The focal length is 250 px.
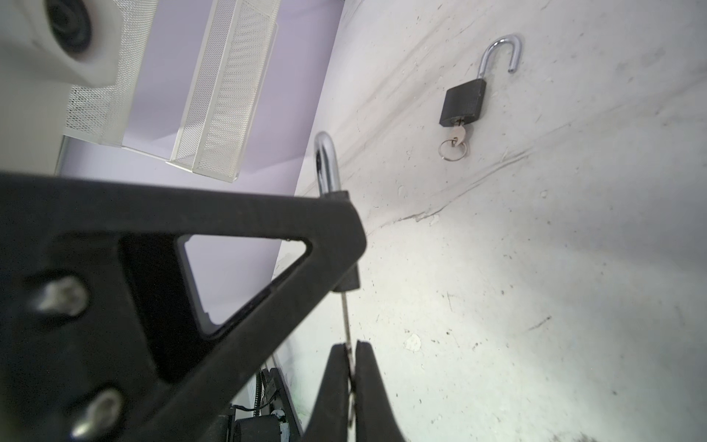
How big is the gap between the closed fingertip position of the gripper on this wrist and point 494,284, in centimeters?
11.0

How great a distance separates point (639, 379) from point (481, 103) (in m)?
0.169

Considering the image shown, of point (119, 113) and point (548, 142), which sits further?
point (119, 113)

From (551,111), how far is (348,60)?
1.250ft

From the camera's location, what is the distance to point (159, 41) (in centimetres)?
43.4

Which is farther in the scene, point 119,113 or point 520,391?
point 119,113

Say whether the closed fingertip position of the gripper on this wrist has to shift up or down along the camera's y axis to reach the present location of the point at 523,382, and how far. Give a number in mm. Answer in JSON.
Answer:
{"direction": "down", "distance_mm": 33}

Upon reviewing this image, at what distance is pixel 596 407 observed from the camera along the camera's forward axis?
108 millimetres

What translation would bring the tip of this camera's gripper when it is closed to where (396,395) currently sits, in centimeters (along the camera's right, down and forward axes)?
(3.8, 8.5, 10.4)

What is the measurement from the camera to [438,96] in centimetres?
23.5

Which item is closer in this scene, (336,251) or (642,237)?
(336,251)

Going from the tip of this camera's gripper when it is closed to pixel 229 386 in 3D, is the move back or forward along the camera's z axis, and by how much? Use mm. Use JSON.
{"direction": "back", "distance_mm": 41}

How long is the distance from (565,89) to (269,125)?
0.523 metres

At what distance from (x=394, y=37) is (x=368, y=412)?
382 mm

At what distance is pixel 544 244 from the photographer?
0.138 metres

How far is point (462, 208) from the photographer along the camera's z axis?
18.6 centimetres

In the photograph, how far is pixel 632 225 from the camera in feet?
0.366

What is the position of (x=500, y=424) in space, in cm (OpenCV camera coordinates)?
(8.3, 10.8, 13.6)

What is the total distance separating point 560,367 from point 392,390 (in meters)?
0.124

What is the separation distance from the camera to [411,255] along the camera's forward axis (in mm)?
218

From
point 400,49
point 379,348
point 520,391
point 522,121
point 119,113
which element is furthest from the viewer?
point 119,113

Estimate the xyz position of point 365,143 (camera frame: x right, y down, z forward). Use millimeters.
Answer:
(21, -89, 334)

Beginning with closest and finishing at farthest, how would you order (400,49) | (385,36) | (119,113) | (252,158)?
1. (400,49)
2. (385,36)
3. (119,113)
4. (252,158)

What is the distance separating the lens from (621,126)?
0.401 feet

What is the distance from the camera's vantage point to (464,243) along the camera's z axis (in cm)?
17.9

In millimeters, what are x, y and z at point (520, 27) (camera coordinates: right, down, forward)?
(124, -127, 180)

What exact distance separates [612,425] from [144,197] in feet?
0.600
